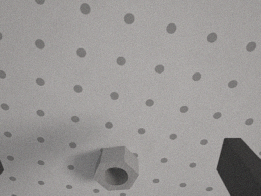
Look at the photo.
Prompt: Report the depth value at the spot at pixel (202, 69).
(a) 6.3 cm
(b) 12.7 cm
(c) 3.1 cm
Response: (b) 12.7 cm

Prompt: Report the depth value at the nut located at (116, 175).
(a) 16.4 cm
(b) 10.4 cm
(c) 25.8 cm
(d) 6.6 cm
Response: (a) 16.4 cm

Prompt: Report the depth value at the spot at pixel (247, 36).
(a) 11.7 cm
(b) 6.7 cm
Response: (a) 11.7 cm

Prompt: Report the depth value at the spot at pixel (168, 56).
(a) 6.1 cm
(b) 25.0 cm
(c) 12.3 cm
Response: (c) 12.3 cm

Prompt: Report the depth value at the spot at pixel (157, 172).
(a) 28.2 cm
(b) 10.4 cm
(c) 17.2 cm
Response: (c) 17.2 cm

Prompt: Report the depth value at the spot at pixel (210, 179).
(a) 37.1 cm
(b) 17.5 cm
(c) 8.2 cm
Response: (b) 17.5 cm

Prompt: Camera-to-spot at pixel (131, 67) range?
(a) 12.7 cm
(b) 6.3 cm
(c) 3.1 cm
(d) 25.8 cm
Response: (a) 12.7 cm

